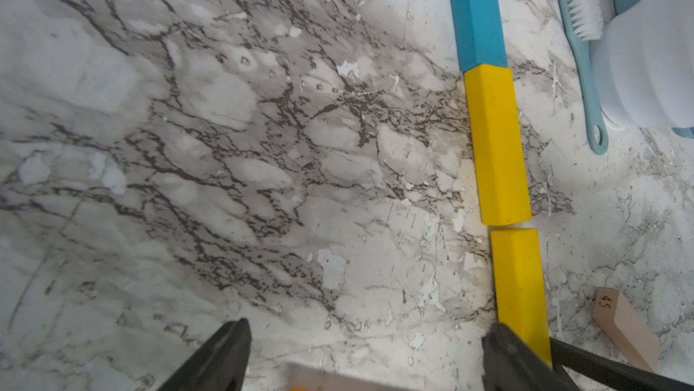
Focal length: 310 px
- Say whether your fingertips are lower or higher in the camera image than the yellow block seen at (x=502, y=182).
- lower
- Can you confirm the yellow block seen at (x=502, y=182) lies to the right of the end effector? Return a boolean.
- true
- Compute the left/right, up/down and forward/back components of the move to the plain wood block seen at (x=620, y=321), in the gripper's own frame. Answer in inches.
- right: 7.5in, down: 4.5in, forward: 3.5in
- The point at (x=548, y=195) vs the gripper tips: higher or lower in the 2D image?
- higher
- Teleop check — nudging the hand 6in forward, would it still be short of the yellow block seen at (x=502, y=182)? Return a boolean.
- false
